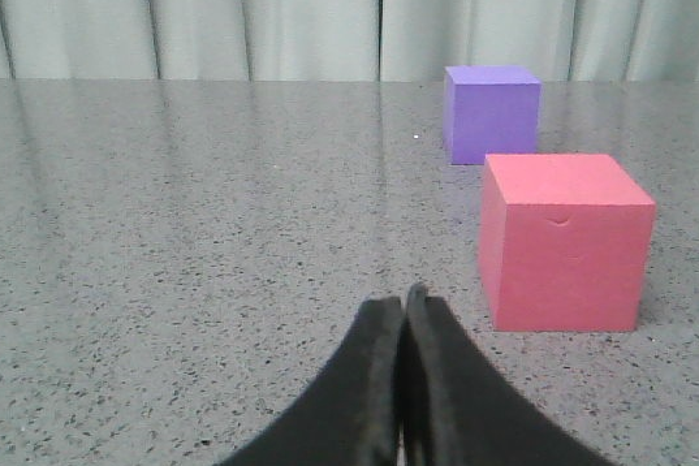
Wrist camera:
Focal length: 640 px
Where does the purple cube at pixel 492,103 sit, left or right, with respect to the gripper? The purple cube at pixel 492,103 lies to the gripper's right.
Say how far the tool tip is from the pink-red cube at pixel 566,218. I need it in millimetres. The pink-red cube at pixel 566,218 sits 156 mm from the gripper's fingertips.
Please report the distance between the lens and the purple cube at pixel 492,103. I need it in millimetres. From the lens, the purple cube at pixel 492,103 is about 446 mm away.
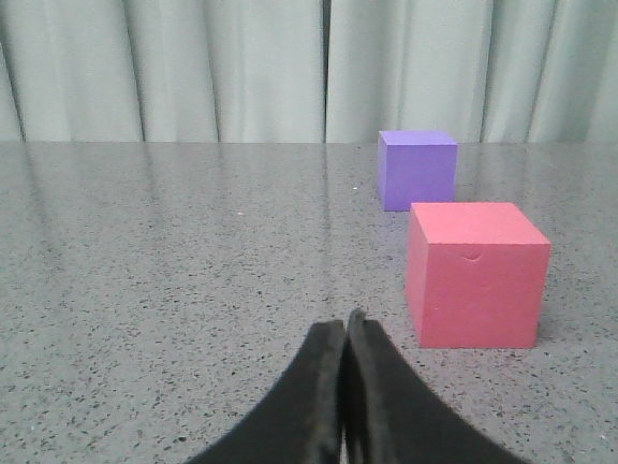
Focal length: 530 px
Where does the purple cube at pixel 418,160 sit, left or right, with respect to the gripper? The purple cube at pixel 418,160 lies to the gripper's right.
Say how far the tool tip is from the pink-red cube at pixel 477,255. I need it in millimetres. The pink-red cube at pixel 477,255 sits 157 mm from the gripper's fingertips.
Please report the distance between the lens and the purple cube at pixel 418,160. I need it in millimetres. From the lens, the purple cube at pixel 418,160 is about 447 mm away.
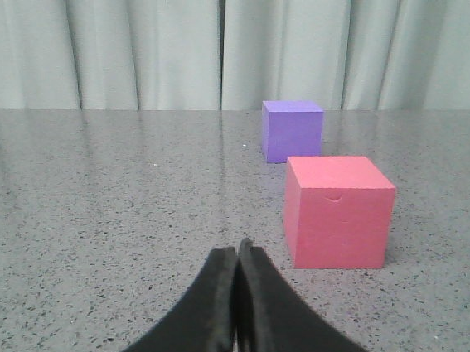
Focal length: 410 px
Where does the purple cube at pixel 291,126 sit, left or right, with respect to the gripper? The purple cube at pixel 291,126 lies to the gripper's right.
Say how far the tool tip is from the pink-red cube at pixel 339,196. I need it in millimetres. The pink-red cube at pixel 339,196 sits 157 mm from the gripper's fingertips.
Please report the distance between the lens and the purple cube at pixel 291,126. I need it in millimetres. From the lens, the purple cube at pixel 291,126 is about 448 mm away.
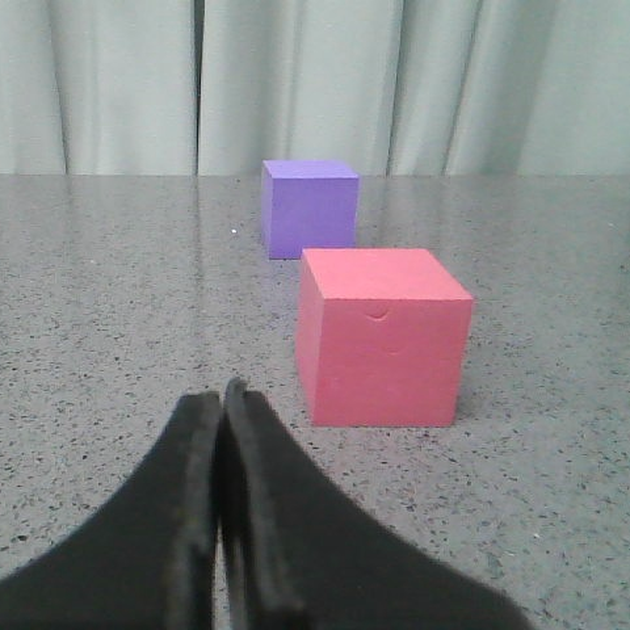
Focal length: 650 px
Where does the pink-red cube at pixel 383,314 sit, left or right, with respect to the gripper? The pink-red cube at pixel 383,314 lies to the gripper's right.
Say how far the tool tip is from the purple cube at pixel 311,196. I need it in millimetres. The purple cube at pixel 311,196 sits 351 mm from the gripper's fingertips.
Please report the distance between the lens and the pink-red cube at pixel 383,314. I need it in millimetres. From the lens, the pink-red cube at pixel 383,314 is about 257 mm away.
